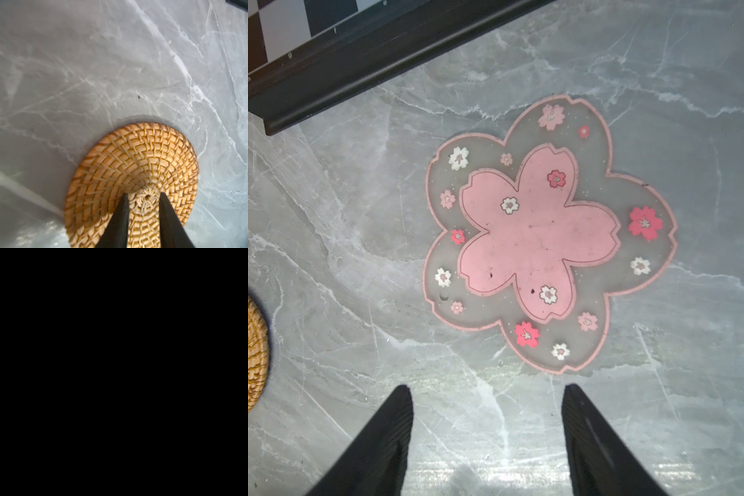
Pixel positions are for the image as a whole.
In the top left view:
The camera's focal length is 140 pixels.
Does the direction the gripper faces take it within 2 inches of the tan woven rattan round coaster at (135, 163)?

Yes

